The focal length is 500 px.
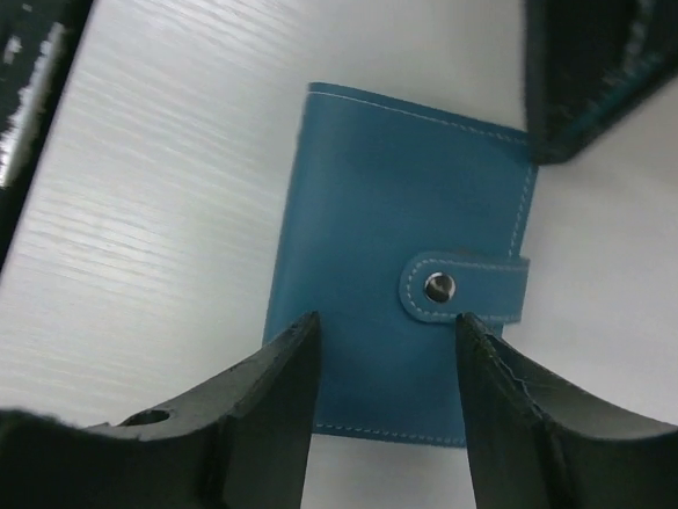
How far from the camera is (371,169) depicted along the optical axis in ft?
0.49

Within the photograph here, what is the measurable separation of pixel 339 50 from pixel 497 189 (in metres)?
0.07

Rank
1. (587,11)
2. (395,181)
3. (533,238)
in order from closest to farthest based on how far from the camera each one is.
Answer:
1. (587,11)
2. (395,181)
3. (533,238)

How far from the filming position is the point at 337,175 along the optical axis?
0.15m

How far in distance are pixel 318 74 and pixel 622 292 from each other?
0.459 feet

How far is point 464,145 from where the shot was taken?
0.15 metres

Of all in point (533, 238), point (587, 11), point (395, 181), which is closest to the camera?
point (587, 11)

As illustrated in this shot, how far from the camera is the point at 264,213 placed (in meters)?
0.16

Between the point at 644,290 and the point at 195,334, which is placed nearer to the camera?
the point at 195,334

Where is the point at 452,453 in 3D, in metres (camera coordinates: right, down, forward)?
(0.042, 0.074, 0.180)

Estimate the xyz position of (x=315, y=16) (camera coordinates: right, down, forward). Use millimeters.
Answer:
(-7, -74, 158)

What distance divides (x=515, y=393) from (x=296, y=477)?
5.4 cm

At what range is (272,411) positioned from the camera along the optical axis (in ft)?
0.29

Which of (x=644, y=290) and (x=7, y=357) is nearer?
(x=7, y=357)

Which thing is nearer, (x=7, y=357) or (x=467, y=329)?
(x=467, y=329)

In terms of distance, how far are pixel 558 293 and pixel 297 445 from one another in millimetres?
119

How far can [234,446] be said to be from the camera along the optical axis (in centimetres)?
6.8

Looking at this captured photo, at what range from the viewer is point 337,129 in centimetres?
14.8

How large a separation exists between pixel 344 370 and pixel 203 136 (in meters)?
0.08

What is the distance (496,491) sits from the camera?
8.6cm

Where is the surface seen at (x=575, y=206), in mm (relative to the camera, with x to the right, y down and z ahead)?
(88, -18, 178)

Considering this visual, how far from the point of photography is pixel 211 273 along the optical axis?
16.0cm
